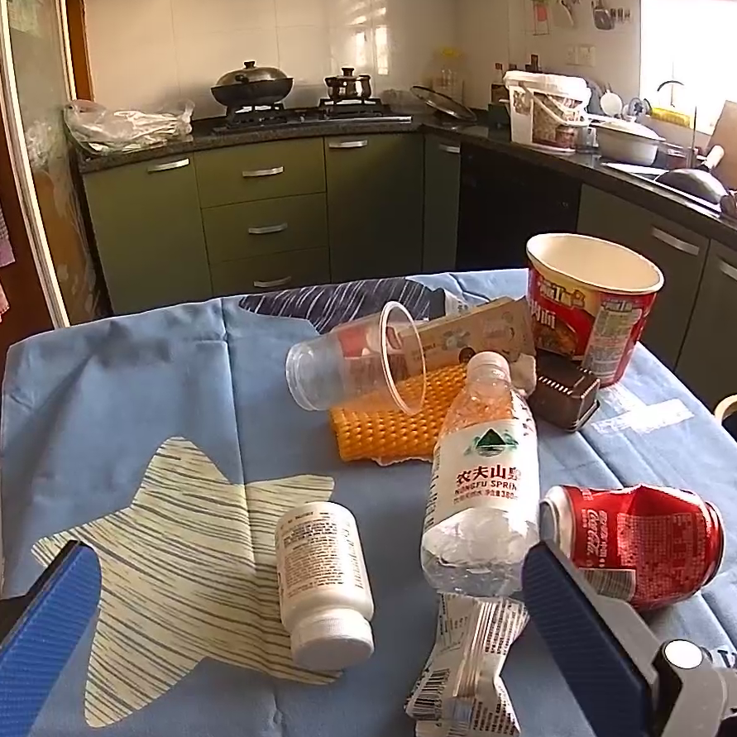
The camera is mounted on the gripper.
The estimated width of the white pill bottle is 4.4 cm.
In camera coordinates, the white pill bottle has a depth of 22.5 cm.
